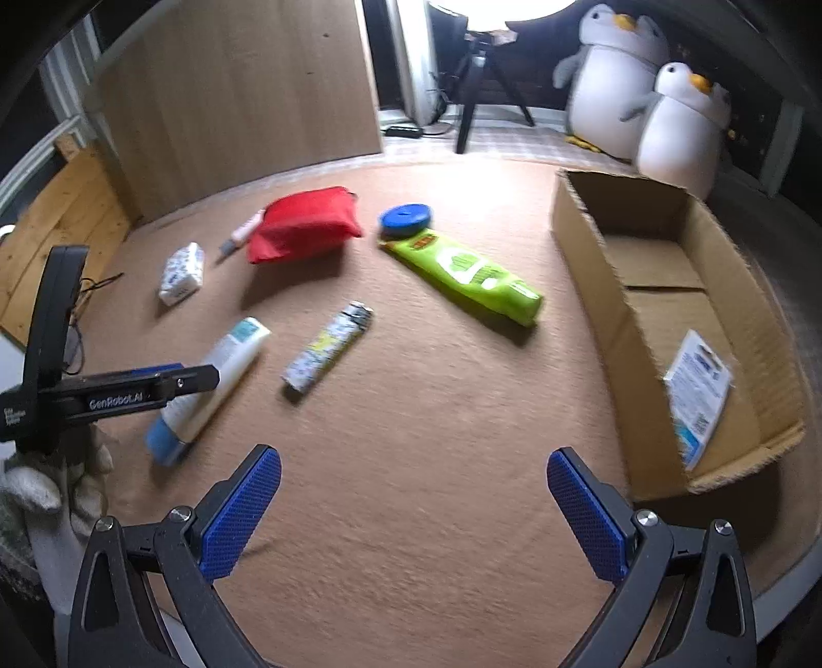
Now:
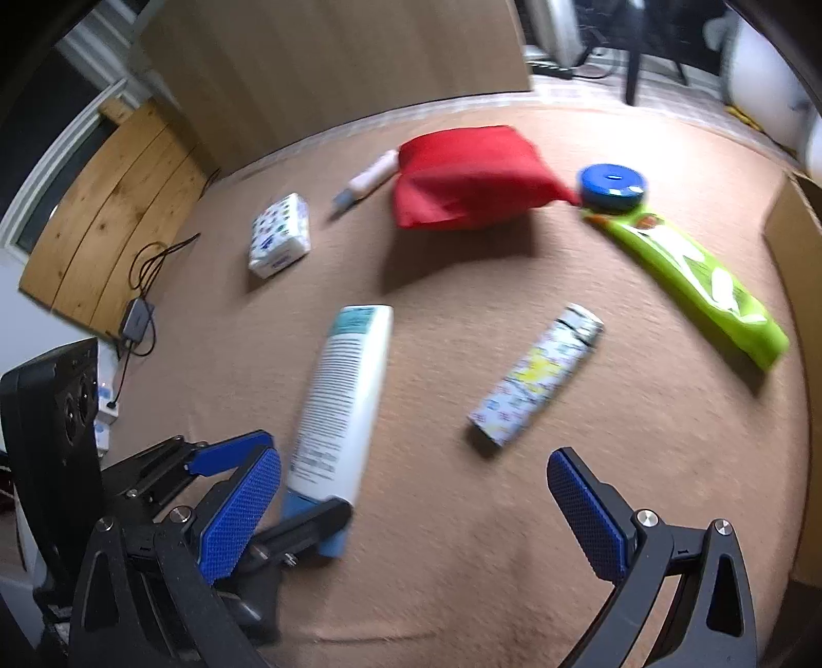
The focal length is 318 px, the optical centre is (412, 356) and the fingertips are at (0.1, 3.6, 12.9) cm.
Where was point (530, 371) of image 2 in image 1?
[319, 343]
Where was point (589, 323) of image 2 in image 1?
[361, 311]
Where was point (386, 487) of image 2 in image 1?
[234, 432]
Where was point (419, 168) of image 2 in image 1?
[268, 222]
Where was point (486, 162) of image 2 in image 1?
[307, 216]
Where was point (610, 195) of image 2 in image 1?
[398, 226]
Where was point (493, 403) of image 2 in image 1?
[294, 365]
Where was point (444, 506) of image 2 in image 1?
[268, 439]
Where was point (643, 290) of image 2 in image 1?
[412, 286]
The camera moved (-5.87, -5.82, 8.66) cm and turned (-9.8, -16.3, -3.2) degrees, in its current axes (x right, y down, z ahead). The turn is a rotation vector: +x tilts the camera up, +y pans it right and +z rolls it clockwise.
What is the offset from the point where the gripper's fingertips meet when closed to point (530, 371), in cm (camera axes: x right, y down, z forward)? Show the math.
In image 1: (319, 343)
Lens distortion: too large to triangulate
Depth: about 14.6 cm
Right of the camera: about 5.7 cm
Down from the camera: about 0.7 cm
From the fingertips = (right, down, depth) - fingertips = (5.7, 0.7, 14.6) - (0.1, 3.6, 12.9) = (5.6, -2.9, 1.7) cm
Between the fingers? no
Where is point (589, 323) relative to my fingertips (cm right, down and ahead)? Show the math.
In image 1: (361, 311)
Lens distortion: too large to triangulate
Depth: about 14.3 cm
Right of the camera: about 9.0 cm
Down from the camera: about -1.7 cm
From the fingertips = (right, down, depth) - fingertips = (9.0, -1.7, 14.3) - (0.1, 3.6, 12.9) = (8.9, -5.3, 1.4) cm
Between the fingers? no
